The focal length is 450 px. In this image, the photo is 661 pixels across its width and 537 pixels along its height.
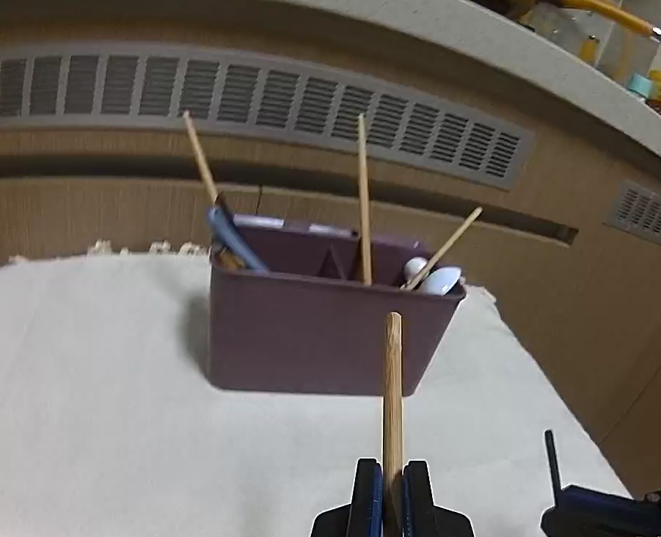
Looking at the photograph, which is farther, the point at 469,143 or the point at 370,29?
the point at 469,143

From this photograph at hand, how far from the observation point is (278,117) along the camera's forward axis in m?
0.416

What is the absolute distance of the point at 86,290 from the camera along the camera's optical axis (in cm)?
38.7

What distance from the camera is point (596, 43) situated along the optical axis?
2.750ft

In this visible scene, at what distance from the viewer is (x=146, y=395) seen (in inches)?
11.98

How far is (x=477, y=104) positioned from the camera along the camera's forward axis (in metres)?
0.454

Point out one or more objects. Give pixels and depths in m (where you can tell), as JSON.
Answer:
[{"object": "purple utensil holder", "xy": [325, 329], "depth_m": 0.315}, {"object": "cloth", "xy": [92, 429], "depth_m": 0.266}, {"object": "grey vent grille", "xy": [255, 105], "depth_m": 0.405}, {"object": "wooden chopstick", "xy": [390, 385]}]

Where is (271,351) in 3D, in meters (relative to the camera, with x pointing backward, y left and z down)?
(-0.314, 0.042, 0.057)

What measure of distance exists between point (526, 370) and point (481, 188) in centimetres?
21.9

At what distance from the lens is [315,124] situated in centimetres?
42.9

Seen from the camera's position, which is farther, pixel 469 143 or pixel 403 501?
pixel 469 143

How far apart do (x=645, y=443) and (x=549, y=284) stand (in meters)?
0.540

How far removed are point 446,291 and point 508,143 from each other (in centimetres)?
25.3

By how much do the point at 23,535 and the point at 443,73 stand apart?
0.517 m

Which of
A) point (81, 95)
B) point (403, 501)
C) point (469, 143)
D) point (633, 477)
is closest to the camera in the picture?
point (403, 501)

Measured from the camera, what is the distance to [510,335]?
0.502 m

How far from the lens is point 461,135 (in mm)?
470

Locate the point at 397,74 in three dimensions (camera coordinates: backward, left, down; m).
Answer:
(-0.419, -0.061, -0.196)
